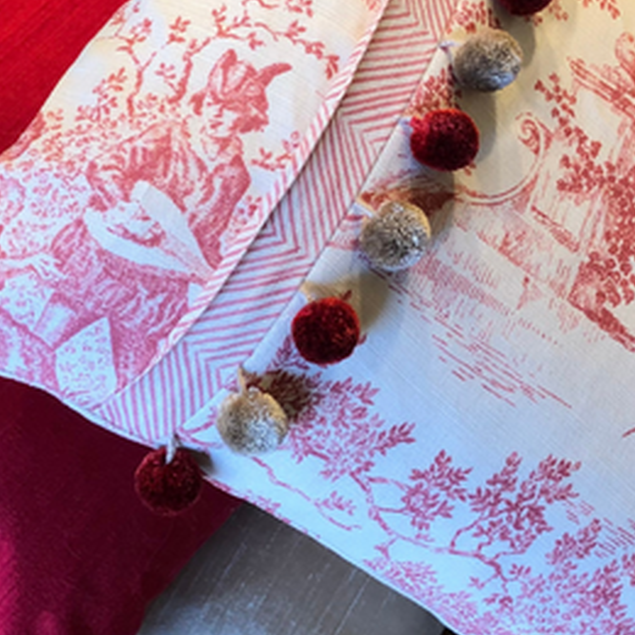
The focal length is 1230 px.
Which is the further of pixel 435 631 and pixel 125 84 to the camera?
pixel 435 631

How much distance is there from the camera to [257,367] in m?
0.56

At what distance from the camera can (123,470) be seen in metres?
0.65

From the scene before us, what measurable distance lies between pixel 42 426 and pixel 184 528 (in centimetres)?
11

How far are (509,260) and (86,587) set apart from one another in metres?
0.28

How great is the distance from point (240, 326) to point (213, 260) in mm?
33

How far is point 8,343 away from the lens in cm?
56

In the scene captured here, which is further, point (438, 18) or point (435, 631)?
point (435, 631)

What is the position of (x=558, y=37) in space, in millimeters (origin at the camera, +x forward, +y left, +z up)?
(648, -123, 144)

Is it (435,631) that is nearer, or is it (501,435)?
(501,435)

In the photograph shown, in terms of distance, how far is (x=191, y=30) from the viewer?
563mm

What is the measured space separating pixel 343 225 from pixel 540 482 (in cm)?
17

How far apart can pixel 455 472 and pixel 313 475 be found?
0.23 ft

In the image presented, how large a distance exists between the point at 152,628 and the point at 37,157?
0.34 meters

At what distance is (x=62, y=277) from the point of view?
1.79 ft

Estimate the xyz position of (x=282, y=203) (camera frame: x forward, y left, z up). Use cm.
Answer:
(55, 2, 5)

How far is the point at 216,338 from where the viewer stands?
21.8 inches

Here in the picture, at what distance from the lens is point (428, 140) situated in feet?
1.87

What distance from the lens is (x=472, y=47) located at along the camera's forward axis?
23.2 inches

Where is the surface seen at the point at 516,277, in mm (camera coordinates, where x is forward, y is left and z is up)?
(608, -96, 19)

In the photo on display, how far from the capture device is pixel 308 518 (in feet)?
2.04
